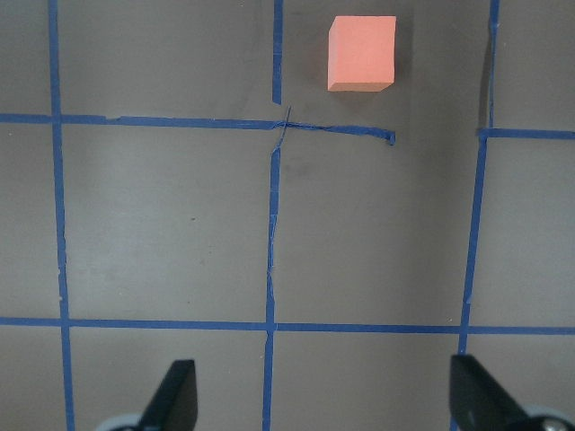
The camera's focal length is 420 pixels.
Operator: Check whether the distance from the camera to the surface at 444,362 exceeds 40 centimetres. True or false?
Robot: true
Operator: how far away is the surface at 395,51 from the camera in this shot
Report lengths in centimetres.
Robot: 46.7 centimetres
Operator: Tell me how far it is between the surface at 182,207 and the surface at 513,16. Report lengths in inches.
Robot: 17.0 inches
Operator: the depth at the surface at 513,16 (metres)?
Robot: 0.461 metres
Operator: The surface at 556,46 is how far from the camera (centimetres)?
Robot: 46.7 centimetres
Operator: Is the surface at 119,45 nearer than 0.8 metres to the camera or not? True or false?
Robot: true
